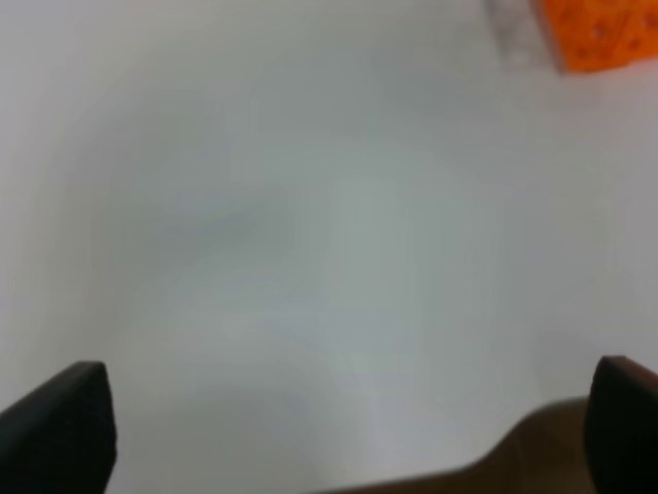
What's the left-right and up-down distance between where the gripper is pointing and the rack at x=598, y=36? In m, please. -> right: 0.186 / up: 0.041
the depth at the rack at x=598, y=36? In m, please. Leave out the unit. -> 0.446
